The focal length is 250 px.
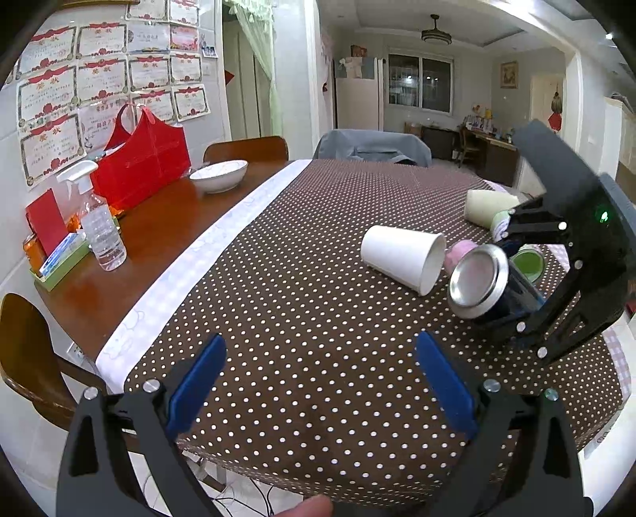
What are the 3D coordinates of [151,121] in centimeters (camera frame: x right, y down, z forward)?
(-57.5, -49.8, 57.7)

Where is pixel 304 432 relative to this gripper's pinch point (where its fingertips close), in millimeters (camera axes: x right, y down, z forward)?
(-11, 91, 24)

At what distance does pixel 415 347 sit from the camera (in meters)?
0.211

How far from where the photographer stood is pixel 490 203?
0.354 m

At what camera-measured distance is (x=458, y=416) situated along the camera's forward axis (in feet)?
0.209

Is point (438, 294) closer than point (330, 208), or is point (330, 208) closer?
point (438, 294)

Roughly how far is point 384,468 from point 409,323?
146 mm

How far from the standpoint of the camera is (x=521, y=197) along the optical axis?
8.179 feet

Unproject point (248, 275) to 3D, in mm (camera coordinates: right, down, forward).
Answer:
(-92, 12, 310)

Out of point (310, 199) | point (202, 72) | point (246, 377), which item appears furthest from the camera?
point (202, 72)

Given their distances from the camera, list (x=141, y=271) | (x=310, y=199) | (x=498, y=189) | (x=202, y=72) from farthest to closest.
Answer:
(x=202, y=72) > (x=498, y=189) > (x=310, y=199) > (x=141, y=271)

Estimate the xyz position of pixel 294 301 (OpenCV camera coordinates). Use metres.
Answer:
(-0.028, 0.039, 0.270)

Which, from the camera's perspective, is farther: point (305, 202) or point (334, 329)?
point (305, 202)

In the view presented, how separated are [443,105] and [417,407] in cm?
523.2

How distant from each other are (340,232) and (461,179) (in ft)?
1.719

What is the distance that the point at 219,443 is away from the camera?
143 mm

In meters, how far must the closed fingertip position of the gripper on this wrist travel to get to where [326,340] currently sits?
0.101

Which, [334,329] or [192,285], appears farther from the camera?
[192,285]

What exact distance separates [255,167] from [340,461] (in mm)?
843

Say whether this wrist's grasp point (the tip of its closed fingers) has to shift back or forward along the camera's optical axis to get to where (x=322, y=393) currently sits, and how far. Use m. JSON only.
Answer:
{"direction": "forward", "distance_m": 0.051}

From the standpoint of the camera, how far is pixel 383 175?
0.637 meters

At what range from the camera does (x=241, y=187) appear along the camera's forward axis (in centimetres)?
61.5

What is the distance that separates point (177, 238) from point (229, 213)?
11.9 centimetres

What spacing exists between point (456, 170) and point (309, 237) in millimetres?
3994

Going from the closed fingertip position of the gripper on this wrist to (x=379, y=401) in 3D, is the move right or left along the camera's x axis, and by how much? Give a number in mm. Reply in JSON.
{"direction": "right", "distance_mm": 48}

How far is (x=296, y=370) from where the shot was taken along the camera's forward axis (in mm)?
202

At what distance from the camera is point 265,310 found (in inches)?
10.24
